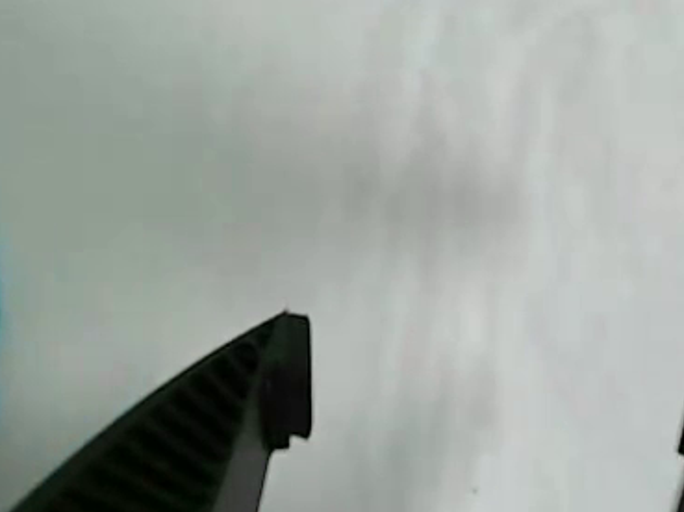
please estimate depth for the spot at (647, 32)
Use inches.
6.2 in
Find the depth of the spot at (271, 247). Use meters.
0.178 m
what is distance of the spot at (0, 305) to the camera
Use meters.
0.191 m
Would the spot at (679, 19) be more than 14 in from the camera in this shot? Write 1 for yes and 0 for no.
0
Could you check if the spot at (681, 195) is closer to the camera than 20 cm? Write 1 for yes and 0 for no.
1
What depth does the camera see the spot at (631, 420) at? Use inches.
6.6 in
